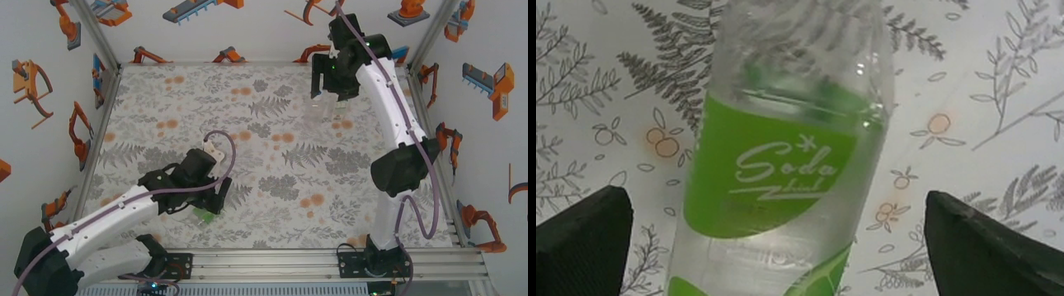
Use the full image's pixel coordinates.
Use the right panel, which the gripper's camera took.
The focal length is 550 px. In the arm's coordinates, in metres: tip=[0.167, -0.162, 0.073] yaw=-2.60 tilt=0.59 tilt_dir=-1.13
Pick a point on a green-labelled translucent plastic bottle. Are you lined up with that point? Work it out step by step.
Green-labelled translucent plastic bottle: at (776, 171)
Where the gripper would land: (773, 188)
Error right in the picture ≈ 0.001 m
Error up in the picture ≈ 0.005 m
Picture right, in the arm's axes = (cos(yaw), sin(yaw)) = (cos(-2.60), sin(-2.60)) = (-0.857, -0.516)
Picture up, in the arm's axes = (-sin(yaw), cos(yaw)) = (0.516, -0.857)
Move = error right * picture right + error up * picture up = 0.001 * (-0.857, -0.516) + 0.005 * (0.516, -0.857) = (0.002, -0.005) m
Goal = tip + move = (0.167, -0.162) + (0.002, -0.005) = (0.169, -0.167) m
Distance to move = sqrt(0.002^2 + (-0.005)^2) = 0.005 m
Lined up (within 0.02 m)? 0.005 < 0.02, so yes
